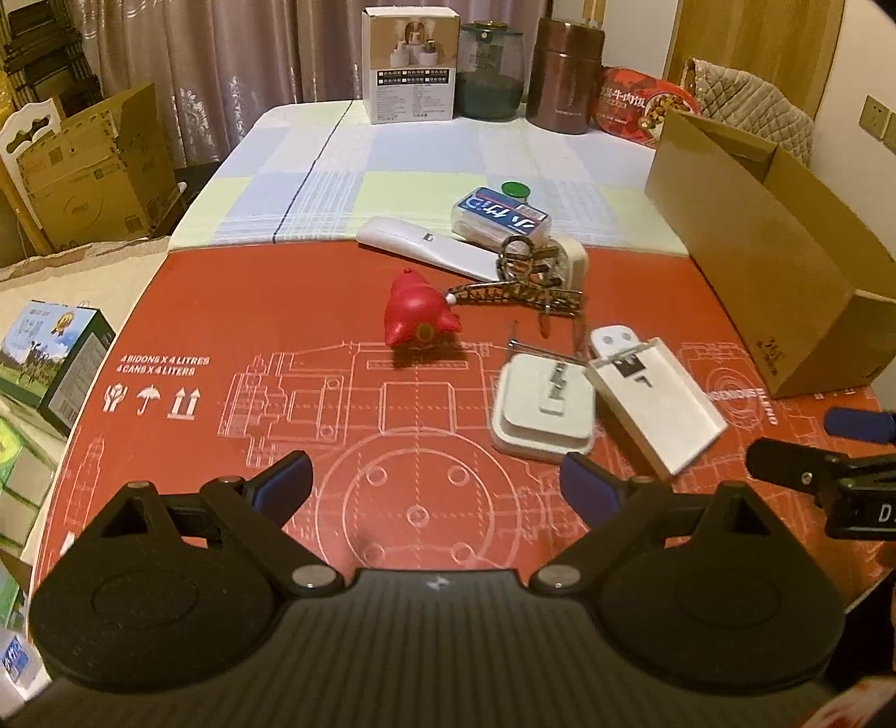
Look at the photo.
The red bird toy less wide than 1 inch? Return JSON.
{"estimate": false}
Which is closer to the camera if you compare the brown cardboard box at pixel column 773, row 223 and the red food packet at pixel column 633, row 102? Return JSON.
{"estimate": "brown cardboard box"}
